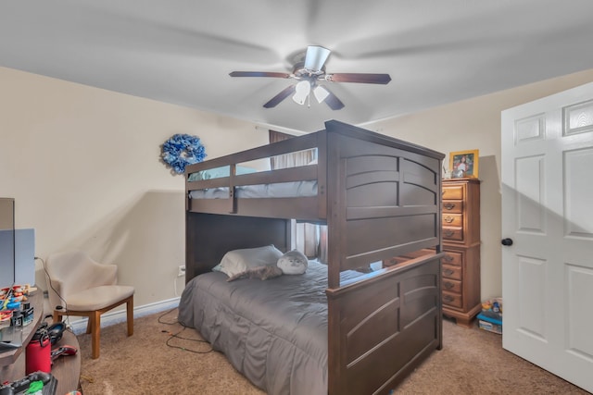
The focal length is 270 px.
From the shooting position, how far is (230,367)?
2.00 metres

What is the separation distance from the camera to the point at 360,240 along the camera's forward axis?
4.89 feet

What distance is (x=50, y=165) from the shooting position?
7.95ft

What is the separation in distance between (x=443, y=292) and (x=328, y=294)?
2063 millimetres

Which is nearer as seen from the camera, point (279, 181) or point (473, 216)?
point (279, 181)

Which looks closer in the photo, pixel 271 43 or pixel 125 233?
pixel 271 43

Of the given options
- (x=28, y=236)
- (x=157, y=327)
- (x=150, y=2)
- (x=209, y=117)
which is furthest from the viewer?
(x=209, y=117)

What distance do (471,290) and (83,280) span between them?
12.2 ft

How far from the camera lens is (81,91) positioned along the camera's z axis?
256 centimetres

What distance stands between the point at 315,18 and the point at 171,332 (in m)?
2.80

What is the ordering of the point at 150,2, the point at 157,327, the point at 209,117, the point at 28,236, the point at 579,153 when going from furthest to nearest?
the point at 209,117 > the point at 157,327 > the point at 28,236 > the point at 579,153 > the point at 150,2

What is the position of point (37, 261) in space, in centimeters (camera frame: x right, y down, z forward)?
(-225, 56, 236)

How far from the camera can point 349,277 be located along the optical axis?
94.1 inches

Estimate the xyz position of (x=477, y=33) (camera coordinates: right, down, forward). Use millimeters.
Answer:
(1201, -1087, 1797)

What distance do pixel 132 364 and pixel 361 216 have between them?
203 centimetres

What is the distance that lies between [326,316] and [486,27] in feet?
6.86

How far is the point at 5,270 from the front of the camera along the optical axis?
6.21 feet

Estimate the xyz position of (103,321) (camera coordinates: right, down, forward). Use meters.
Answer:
(-1.89, 1.21, 2.65)

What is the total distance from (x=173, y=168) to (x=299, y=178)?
7.06ft

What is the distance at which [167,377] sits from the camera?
188cm

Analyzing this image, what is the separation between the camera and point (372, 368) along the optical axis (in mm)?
1586

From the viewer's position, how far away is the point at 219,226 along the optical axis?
2912 millimetres

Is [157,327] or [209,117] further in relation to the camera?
[209,117]
